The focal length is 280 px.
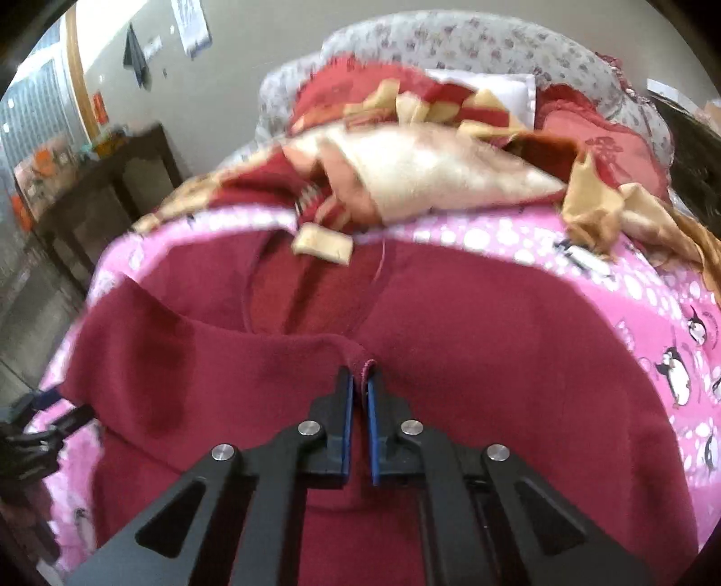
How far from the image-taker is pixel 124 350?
12.8 cm

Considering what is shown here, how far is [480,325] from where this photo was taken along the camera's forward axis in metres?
0.129

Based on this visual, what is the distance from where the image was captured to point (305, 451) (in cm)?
7.0

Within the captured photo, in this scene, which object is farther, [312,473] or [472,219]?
[472,219]

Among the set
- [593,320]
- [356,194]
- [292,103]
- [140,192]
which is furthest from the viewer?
[140,192]

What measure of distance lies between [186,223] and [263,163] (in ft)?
0.382

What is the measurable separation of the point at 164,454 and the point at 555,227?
0.332 meters

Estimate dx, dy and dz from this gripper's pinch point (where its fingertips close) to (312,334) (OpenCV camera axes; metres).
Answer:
(-0.028, -0.019, 0.023)

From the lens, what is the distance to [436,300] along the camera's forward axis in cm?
14.4

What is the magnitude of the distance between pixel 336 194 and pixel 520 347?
0.154 metres

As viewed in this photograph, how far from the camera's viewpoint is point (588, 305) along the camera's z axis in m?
0.112

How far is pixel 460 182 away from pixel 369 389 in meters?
0.169

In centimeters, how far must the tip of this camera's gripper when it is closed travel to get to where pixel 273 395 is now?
4.7

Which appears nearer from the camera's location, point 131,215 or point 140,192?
point 140,192

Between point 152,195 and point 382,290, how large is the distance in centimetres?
216.7

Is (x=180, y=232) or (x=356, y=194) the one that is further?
(x=180, y=232)

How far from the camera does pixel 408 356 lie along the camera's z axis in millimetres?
133

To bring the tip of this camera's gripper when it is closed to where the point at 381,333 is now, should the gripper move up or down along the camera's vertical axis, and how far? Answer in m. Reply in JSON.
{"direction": "up", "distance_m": 0.021}

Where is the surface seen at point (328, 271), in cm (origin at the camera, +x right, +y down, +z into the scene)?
(-2.1, -2.0, 17.5)

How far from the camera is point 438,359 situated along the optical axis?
12.8cm

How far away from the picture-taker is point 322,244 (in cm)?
18.0

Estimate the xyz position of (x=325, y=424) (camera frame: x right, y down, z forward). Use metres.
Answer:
(-0.011, 0.038, 0.081)

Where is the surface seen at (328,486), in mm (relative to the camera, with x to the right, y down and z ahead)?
(-9, 50, 64)

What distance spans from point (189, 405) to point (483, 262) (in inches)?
7.57

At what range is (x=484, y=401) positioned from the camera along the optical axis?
11.2 centimetres

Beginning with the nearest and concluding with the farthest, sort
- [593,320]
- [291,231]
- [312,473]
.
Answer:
[312,473]
[593,320]
[291,231]

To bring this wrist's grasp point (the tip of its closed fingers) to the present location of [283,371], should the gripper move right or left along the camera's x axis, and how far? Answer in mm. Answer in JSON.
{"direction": "left", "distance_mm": 42}
